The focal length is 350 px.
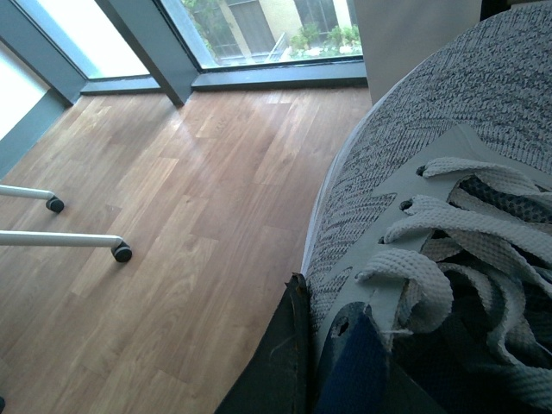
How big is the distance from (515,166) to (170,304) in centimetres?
87.7

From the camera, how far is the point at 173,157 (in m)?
1.235

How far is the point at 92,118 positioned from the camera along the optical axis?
5.557 feet

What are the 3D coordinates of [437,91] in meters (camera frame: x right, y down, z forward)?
(0.056, -0.042, 0.119)

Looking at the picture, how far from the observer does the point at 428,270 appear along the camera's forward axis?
0.232ft

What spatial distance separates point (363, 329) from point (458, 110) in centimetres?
8.2

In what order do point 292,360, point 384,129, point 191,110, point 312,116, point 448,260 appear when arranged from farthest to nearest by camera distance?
1. point 191,110
2. point 312,116
3. point 384,129
4. point 448,260
5. point 292,360

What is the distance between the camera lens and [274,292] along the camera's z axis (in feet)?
2.552

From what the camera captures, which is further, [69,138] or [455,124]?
[69,138]

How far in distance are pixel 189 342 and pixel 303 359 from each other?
794 millimetres

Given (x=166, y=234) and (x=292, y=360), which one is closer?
(x=292, y=360)

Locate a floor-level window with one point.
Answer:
(260, 26)

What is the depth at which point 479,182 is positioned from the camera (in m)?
0.089

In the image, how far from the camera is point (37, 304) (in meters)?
1.047

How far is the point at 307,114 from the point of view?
111.0 centimetres

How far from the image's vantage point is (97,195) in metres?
1.270

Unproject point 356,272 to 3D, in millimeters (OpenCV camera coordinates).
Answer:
(19, 14, 81)

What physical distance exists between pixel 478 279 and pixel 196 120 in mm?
1350
